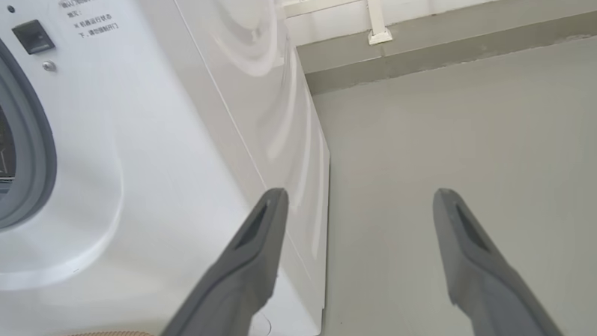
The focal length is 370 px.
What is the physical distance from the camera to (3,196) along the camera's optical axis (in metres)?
0.406

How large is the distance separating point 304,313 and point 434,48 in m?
0.758

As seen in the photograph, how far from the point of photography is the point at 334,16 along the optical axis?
1048 mm

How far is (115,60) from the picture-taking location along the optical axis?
0.866ft

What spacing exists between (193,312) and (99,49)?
0.811ft

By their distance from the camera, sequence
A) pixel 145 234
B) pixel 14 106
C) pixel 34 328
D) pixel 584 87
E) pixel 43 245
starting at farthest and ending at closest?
pixel 584 87 > pixel 34 328 > pixel 43 245 > pixel 145 234 > pixel 14 106

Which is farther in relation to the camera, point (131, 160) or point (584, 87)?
point (584, 87)

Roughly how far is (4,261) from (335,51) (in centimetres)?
87.0

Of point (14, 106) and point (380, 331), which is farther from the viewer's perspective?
point (380, 331)

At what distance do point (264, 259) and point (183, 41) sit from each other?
0.245m

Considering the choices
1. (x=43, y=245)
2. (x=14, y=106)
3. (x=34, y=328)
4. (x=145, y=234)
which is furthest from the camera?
(x=34, y=328)

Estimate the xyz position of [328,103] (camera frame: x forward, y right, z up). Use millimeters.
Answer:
(1004, 82, 176)

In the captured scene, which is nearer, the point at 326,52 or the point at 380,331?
the point at 380,331

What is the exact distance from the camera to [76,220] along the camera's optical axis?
410mm

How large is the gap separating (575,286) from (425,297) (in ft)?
0.644

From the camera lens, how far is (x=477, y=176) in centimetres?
64.0

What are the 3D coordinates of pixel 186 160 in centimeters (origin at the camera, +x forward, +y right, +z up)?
(32.1, -9.2, 0.7)

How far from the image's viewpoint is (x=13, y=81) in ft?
1.000

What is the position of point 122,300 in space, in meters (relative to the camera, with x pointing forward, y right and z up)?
(0.472, -0.206, -0.155)

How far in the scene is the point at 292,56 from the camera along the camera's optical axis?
618mm

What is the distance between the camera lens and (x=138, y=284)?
448mm

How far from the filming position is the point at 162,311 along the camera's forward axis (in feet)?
1.592

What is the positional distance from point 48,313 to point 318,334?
339 mm
